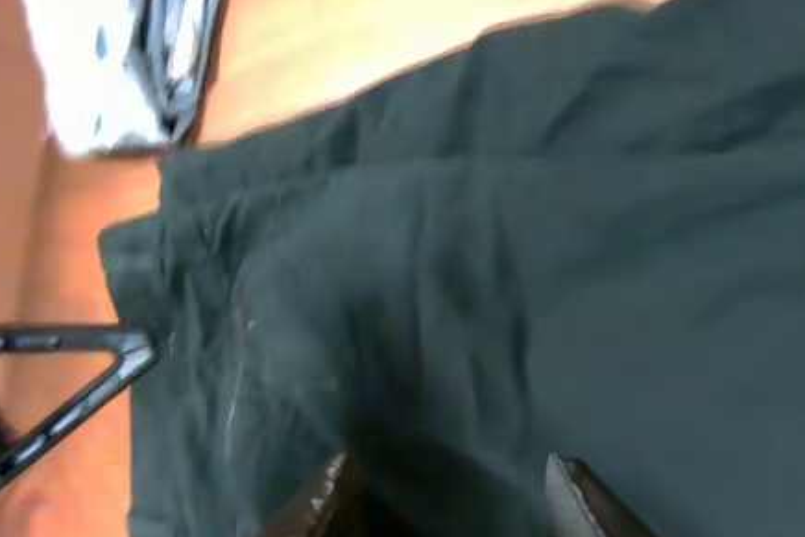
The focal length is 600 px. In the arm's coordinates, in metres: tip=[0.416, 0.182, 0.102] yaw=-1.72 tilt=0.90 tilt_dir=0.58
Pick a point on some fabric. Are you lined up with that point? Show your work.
Fabric: at (768, 211)
Spot straight below the gripper: (703, 437)
Gap right in the image ≈ 0.024 m
Gap up in the image ≈ 0.064 m
Image right, in the arm's axes = (cos(yaw), sin(yaw)) = (cos(-1.72), sin(-1.72)) = (-0.149, -0.989)
Image up, in the arm's axes = (-sin(yaw), cos(yaw)) = (0.989, -0.149)
Move = gap right × image right + gap up × image up = 0.024 × (-0.149, -0.989) + 0.064 × (0.989, -0.149) = (0.060, -0.033) m
Goal = tip + move = (0.416, 0.182) + (0.060, -0.033) = (0.476, 0.149) m
Length of the move = √(0.060² + (-0.033)²) = 0.068 m
Lined up (within 0.02 m)? 0.068 ≥ 0.02, so no
